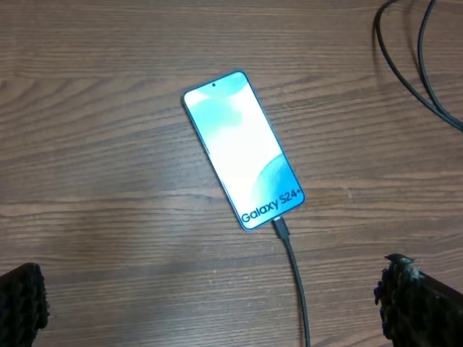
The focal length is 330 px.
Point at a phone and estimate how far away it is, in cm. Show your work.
Position in the image: (244, 149)
Edge pixels: (210, 81), (276, 217)
Size in the image = √((276 − 210)² + (217 − 81)²) = 151 px
Real size ≈ 15.7 cm
Distance from the camera = focal length × real size ÷ size in the image = 330 × 15.7 ÷ 151 = 34.3 cm
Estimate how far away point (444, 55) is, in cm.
40.4
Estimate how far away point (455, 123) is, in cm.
38.0
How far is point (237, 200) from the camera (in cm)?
33.5
